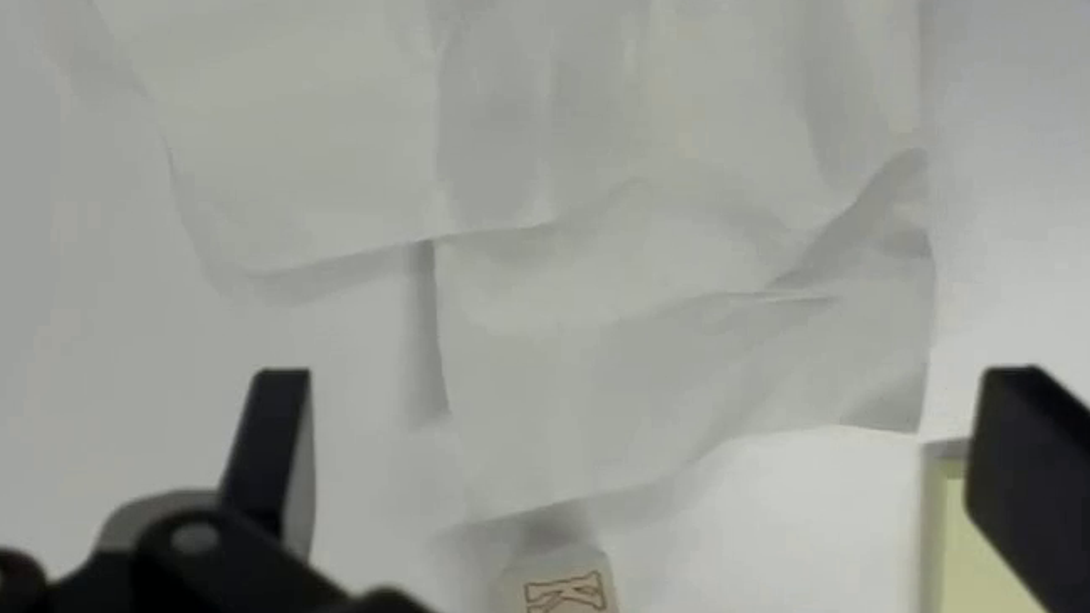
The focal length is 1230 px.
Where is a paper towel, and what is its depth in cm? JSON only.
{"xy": [704, 314], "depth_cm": 30.3}
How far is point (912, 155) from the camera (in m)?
0.291
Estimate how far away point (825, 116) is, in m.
0.288
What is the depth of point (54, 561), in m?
0.343
